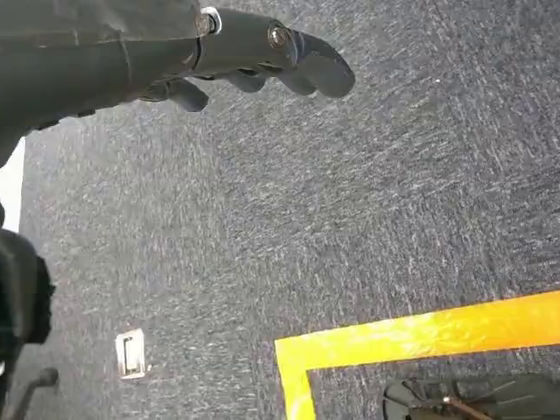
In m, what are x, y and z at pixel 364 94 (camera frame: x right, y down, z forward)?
(0.129, -0.179, 0.584)

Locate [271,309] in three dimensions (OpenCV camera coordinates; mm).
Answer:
(-14, 163, 616)

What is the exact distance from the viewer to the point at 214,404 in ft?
2.18

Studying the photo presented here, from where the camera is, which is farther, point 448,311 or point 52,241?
point 52,241

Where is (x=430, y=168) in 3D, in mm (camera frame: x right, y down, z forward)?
(200, -55, 508)

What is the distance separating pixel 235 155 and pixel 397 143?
312 millimetres

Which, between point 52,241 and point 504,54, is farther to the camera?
point 52,241

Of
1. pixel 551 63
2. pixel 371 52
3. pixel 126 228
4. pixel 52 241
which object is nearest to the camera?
pixel 551 63

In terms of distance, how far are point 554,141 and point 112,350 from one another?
931mm

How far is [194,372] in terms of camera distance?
2.308 ft

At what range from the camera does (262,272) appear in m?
0.64

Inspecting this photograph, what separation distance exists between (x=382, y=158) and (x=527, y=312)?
0.26 meters

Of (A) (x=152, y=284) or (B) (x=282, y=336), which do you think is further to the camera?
(A) (x=152, y=284)

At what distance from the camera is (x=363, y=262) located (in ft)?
1.77

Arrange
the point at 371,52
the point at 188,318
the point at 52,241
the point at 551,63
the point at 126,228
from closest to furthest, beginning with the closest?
the point at 551,63 < the point at 371,52 < the point at 188,318 < the point at 126,228 < the point at 52,241

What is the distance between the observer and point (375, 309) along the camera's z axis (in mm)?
515

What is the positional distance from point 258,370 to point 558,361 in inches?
15.98

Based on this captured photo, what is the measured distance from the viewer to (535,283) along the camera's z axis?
421mm

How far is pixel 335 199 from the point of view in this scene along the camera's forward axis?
1.908 ft

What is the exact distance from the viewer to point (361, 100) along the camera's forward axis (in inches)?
23.05

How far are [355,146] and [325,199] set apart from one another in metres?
0.09

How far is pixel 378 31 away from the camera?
585mm

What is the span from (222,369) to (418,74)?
1.888 ft
